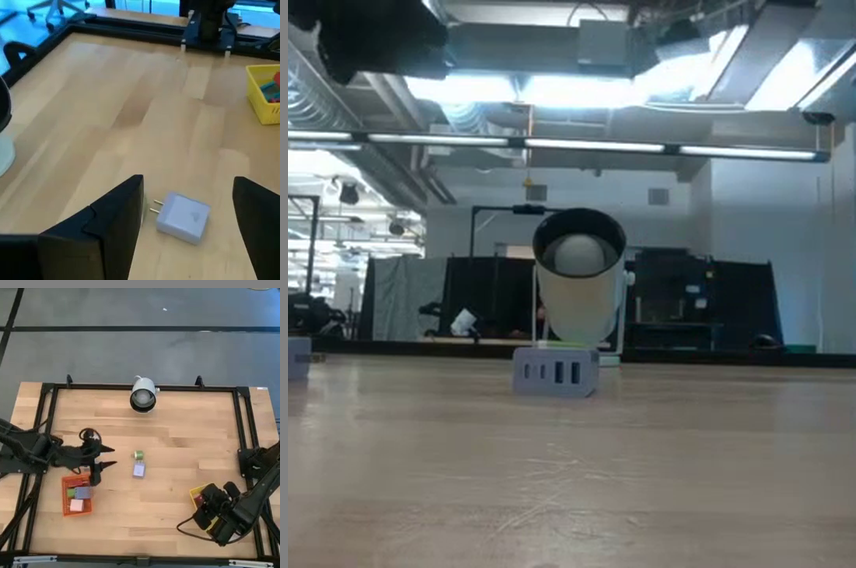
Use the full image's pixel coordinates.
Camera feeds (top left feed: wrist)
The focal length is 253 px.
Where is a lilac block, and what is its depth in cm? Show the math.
Location: (183, 216)
Endpoints: (159, 208), (205, 226)
Apparent size = sqrt((205 - 159)**2 + (226 - 208)**2) = 49 px
Actual size ~ 5.7 cm
Distance = focal length * actual size / apparent size = 253 * 5.7 / 49 = 29.4 cm
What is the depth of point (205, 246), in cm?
30.1
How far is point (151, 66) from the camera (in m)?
0.565
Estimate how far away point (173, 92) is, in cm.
50.2
